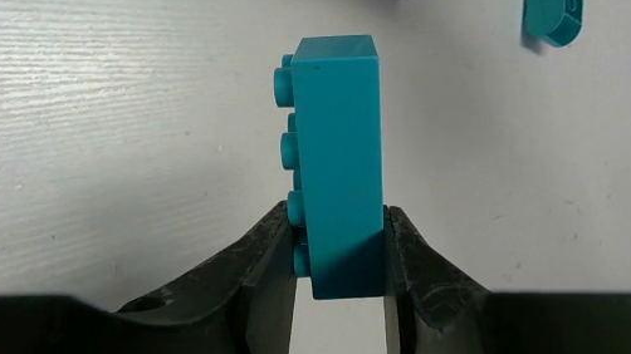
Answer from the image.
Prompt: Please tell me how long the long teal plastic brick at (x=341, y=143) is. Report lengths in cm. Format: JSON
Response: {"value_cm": 6.7}

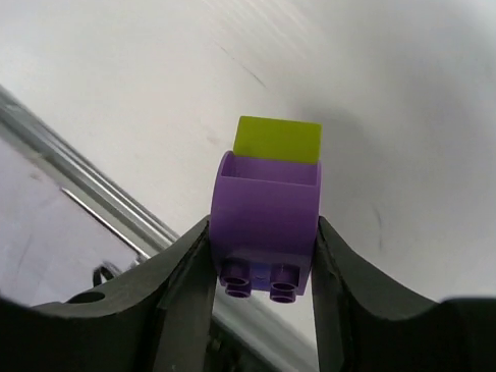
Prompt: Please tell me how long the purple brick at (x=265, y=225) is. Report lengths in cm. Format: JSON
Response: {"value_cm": 4.6}

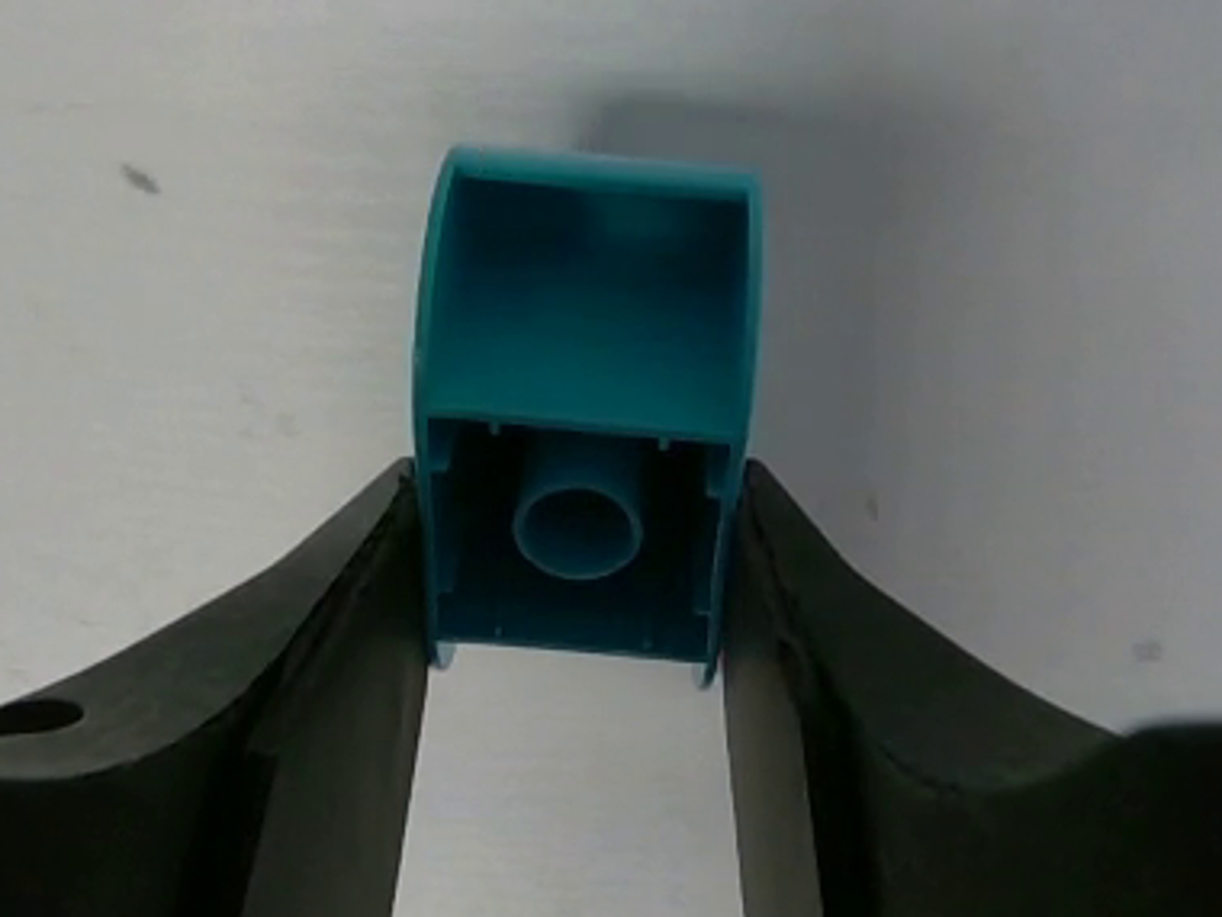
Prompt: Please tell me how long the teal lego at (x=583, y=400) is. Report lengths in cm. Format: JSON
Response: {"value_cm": 5.4}

